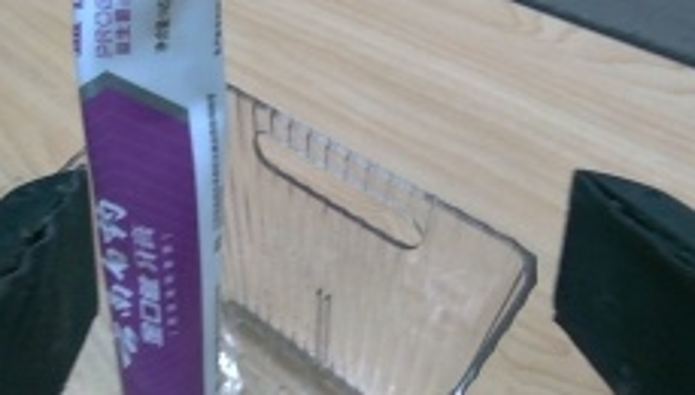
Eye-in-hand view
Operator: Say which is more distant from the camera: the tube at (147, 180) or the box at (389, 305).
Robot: the box
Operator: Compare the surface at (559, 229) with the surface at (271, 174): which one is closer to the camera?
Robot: the surface at (271, 174)
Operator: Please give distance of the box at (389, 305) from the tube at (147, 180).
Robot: approximately 7.6 centimetres
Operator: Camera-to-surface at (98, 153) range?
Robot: approximately 15.7 centimetres
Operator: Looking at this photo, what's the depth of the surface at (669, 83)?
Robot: approximately 35.1 centimetres
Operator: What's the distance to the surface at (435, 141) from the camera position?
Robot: approximately 32.3 centimetres
